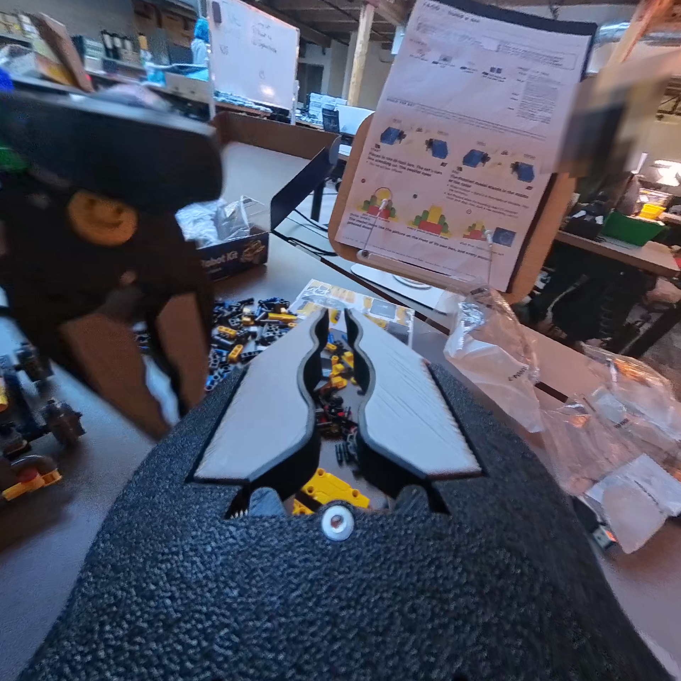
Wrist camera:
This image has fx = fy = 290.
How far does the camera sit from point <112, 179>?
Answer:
I'd say 7.2 cm.
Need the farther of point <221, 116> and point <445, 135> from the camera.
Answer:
I think point <221, 116>.
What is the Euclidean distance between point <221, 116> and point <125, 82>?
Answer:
I get 416.8 cm.
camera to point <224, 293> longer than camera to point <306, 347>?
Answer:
Yes
